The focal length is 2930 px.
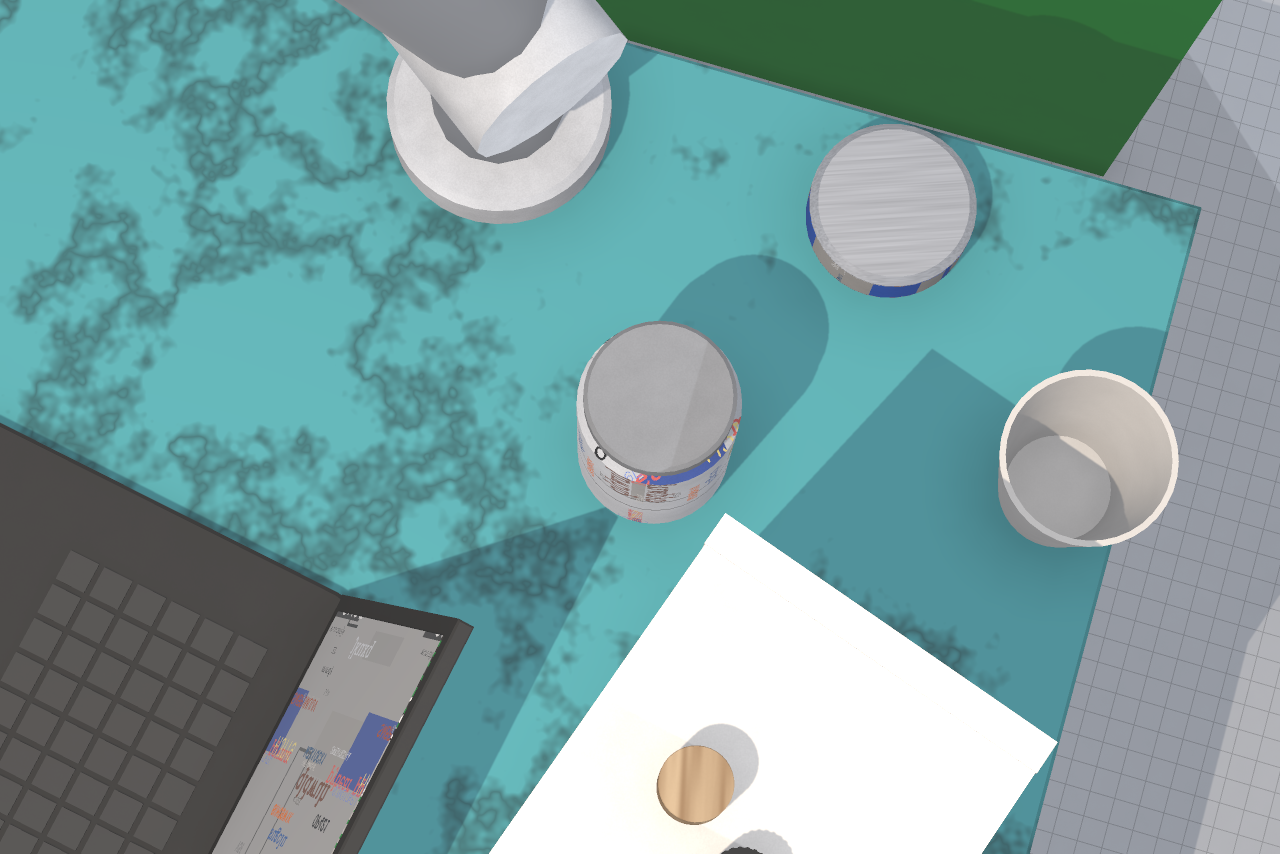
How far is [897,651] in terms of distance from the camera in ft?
3.83

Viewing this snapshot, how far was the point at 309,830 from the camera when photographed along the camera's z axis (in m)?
1.30

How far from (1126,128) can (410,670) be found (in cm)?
94.4

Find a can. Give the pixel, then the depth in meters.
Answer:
[890,210], 1.480 meters

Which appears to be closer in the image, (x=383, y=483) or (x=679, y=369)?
(x=679, y=369)

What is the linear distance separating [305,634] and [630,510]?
6.86 inches

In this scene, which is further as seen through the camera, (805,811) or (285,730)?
(285,730)

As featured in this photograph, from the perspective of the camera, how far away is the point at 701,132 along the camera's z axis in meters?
1.52

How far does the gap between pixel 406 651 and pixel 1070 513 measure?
372 mm

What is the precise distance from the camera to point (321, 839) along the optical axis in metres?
1.28

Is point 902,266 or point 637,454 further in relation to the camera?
point 902,266

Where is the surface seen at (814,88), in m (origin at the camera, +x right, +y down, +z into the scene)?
(0.130, -0.252, 2.179)

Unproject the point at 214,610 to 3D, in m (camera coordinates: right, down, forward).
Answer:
(-0.213, 0.092, 1.462)

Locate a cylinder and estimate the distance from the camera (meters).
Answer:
(695, 785), 1.128 meters

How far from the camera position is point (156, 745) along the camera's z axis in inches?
57.06

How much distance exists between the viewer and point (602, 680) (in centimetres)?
147.2

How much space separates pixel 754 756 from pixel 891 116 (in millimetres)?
1102

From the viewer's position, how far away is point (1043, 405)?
4.706 feet

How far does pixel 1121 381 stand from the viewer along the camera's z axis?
140.3 centimetres
